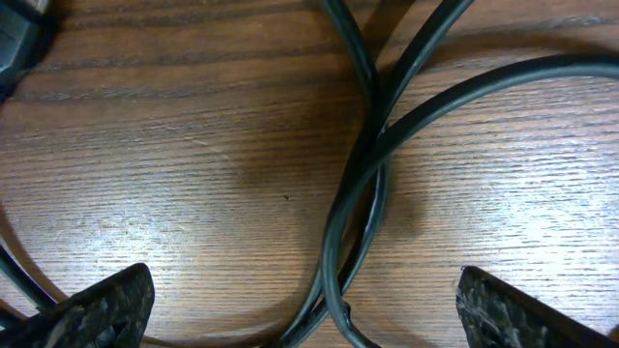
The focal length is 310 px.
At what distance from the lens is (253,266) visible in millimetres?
127

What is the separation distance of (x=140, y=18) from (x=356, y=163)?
0.080 meters

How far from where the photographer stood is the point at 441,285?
0.120 m

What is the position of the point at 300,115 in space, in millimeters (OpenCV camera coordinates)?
(-2, -18, 101)

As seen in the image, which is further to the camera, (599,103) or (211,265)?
(211,265)

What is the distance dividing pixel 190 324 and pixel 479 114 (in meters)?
0.147

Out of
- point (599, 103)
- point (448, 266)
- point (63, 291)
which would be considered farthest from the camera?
point (63, 291)

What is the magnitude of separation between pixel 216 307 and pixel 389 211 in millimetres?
88

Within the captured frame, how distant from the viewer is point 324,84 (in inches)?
3.80

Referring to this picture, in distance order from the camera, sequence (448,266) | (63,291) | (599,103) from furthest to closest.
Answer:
(63,291)
(448,266)
(599,103)

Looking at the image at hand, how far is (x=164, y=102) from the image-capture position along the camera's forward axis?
105 millimetres

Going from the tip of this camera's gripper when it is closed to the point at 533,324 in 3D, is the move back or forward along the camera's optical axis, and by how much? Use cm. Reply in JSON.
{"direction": "back", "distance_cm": 2.9}

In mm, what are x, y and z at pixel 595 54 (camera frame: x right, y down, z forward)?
(79, -32, 85)

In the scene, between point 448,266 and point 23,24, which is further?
point 448,266

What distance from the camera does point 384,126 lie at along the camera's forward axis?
98 millimetres

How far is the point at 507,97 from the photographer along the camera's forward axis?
3.61 inches

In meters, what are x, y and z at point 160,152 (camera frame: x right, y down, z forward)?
(-0.053, -0.007, 0.112)

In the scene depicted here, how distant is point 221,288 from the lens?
0.134 meters

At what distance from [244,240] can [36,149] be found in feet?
0.281

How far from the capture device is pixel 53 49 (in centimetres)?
10.2

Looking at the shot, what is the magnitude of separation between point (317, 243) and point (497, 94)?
7.7 cm

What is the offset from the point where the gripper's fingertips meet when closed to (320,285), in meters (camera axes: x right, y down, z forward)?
(0.006, 0.010, 0.031)

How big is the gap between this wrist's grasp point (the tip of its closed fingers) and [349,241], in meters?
0.029

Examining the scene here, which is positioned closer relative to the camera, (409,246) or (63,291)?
(409,246)

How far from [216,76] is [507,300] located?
101mm

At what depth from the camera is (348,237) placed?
0.116 m

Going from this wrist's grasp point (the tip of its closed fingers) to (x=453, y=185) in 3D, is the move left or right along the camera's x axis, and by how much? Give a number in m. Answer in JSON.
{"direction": "right", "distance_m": 0.049}
